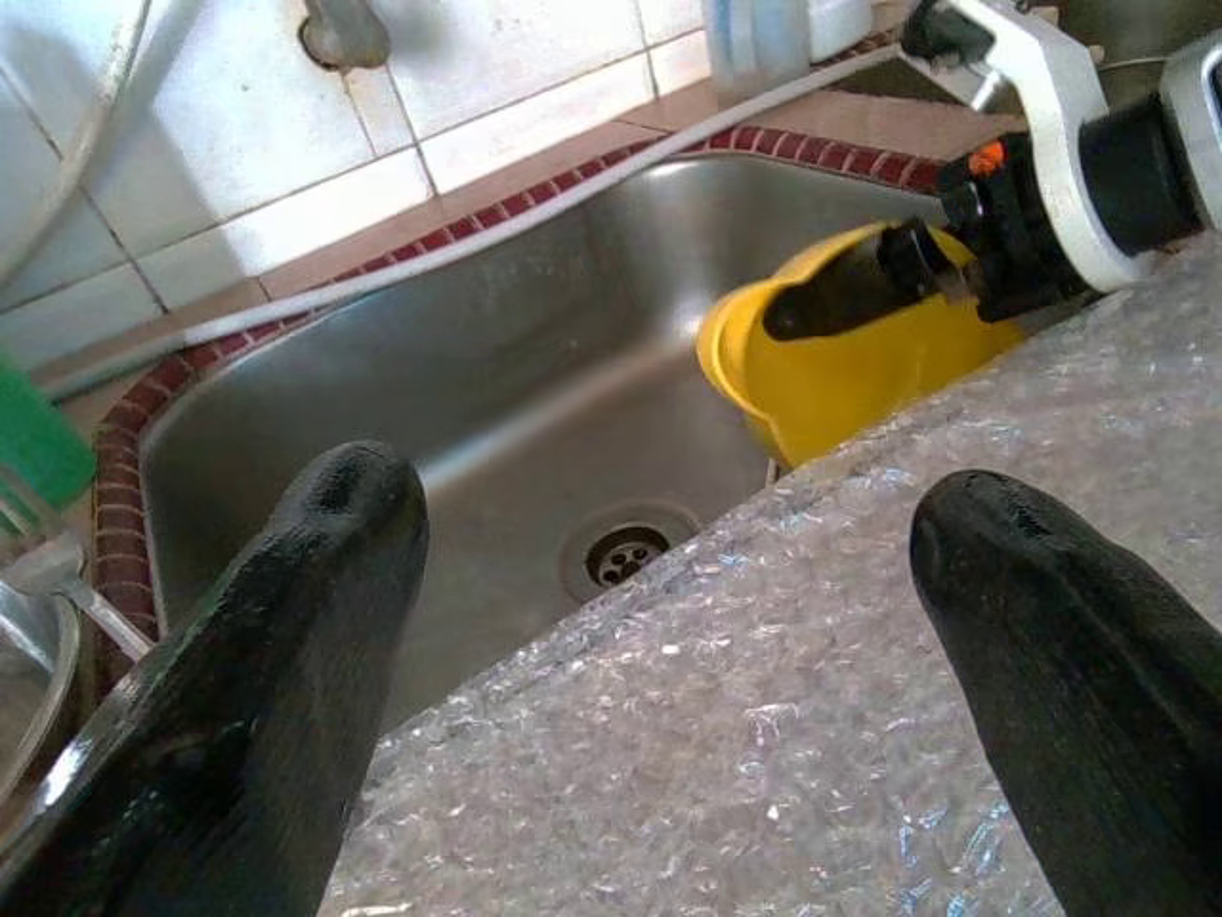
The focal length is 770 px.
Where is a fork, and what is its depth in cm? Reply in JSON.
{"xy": [44, 568], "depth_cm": 23.0}
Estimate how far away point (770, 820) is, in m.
0.142
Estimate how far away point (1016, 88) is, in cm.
24.2
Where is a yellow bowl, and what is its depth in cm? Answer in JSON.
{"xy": [808, 392], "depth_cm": 30.9}
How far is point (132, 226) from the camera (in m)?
0.449
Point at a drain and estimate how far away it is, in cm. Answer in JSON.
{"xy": [621, 539], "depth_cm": 45.5}
